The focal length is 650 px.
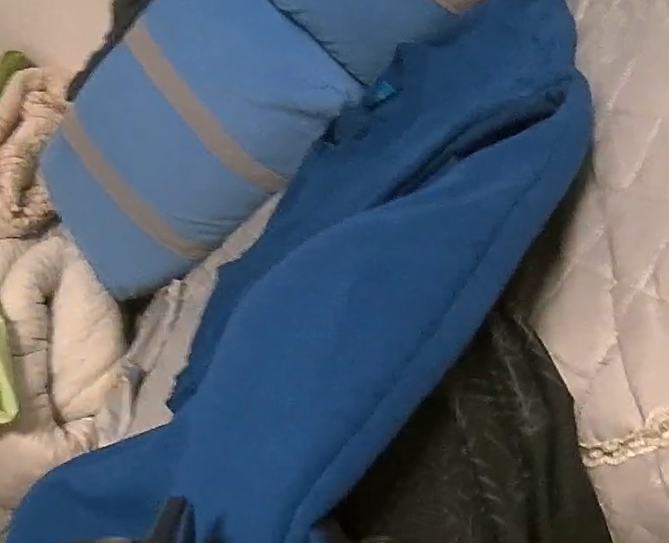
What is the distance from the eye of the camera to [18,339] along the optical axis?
0.978 meters

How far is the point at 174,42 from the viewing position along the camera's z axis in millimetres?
857

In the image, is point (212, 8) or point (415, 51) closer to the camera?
point (415, 51)

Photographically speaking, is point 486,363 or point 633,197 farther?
point 633,197

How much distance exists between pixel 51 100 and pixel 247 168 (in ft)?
2.076

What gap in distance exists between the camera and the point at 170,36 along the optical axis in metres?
0.855

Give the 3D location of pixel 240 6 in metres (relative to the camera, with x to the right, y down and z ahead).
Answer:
(-0.112, -0.348, 0.808)

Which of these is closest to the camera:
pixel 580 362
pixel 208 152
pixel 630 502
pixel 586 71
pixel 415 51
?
pixel 630 502

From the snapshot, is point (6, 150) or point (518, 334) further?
point (6, 150)

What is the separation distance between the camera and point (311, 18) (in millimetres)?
763

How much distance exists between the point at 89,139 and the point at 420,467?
0.945m

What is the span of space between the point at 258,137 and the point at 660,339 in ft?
2.300

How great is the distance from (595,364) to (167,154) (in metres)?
0.783

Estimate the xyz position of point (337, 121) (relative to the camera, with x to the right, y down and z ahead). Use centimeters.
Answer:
(0.6, -18.1, 78.6)

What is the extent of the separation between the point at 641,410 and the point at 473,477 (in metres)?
0.108

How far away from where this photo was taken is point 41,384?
0.977 m

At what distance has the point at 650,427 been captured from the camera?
0.242 meters

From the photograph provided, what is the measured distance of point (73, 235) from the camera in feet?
3.593

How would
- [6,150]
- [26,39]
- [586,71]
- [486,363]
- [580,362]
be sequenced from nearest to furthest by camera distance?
1. [486,363]
2. [580,362]
3. [586,71]
4. [6,150]
5. [26,39]

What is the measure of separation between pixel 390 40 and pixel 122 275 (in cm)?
61.7

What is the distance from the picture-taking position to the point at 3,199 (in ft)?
3.536

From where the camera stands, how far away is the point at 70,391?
1006mm

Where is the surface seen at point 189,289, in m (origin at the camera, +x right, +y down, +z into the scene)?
(-0.236, 0.028, 1.063)
